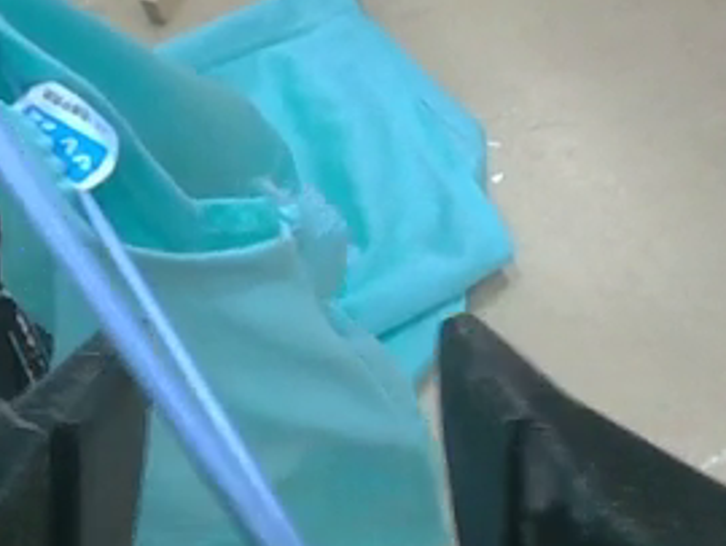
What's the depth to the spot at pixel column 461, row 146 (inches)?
23.5
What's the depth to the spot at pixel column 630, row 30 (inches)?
24.7
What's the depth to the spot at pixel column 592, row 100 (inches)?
24.1
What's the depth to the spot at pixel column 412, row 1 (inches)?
25.7
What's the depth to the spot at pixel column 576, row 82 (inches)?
24.3
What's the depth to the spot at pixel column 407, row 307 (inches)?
21.7
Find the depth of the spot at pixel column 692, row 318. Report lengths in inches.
21.9
